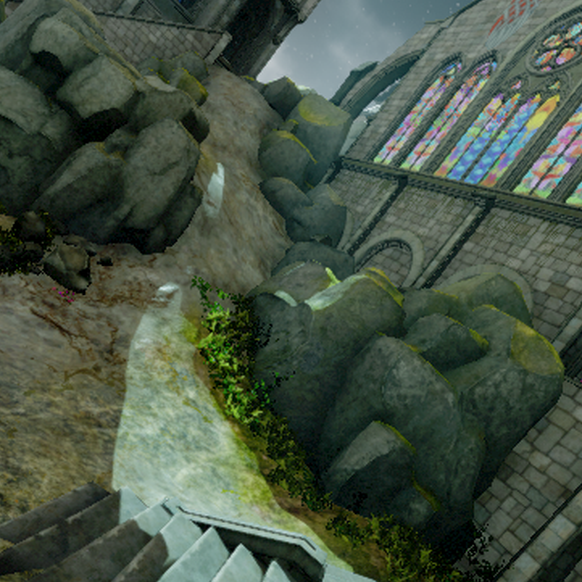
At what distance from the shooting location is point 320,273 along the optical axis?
16.6 m

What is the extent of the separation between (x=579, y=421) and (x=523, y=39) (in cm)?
1792

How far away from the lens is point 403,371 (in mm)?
12730

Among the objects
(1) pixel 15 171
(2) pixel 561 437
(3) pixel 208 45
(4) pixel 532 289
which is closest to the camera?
(2) pixel 561 437

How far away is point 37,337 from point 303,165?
1716 centimetres

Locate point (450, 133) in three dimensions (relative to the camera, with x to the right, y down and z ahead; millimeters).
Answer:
(7006, -6937, 23665)

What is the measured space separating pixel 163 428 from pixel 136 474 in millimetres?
1910

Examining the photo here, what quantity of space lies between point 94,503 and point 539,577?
10083mm

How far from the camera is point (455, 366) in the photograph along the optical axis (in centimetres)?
1328

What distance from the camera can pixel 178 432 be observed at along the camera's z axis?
10.5m

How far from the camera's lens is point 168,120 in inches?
600

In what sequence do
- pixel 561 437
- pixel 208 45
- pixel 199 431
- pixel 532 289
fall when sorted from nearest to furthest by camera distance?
pixel 199 431 → pixel 561 437 → pixel 532 289 → pixel 208 45

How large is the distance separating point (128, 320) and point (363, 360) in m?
6.20

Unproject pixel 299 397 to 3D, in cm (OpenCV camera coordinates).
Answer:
(19, 290, 1381)

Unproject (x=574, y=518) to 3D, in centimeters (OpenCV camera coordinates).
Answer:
(635, 513, 1167)

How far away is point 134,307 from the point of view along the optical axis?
43.4 ft

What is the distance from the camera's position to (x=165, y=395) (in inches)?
448

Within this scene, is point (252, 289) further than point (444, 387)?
Yes

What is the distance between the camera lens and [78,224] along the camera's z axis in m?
14.6

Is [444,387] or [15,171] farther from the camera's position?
[15,171]

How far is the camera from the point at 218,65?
90.9 ft

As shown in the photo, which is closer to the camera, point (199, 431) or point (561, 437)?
point (199, 431)

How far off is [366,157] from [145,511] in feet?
76.2
